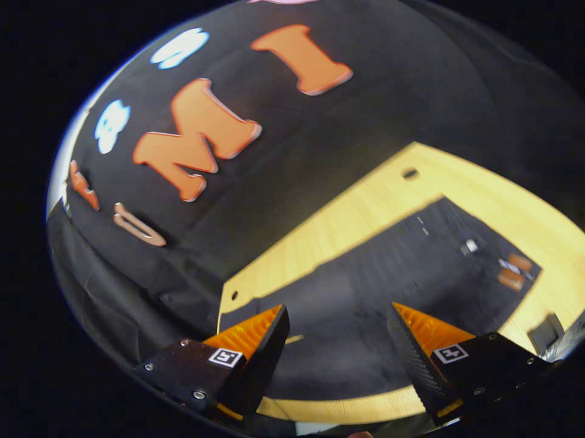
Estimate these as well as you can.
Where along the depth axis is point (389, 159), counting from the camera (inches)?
22.8
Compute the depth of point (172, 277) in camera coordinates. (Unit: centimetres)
77.7
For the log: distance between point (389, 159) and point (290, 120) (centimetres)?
36.9
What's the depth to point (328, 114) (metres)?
0.458
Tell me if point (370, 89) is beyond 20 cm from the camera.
Yes.
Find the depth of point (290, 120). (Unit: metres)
0.456
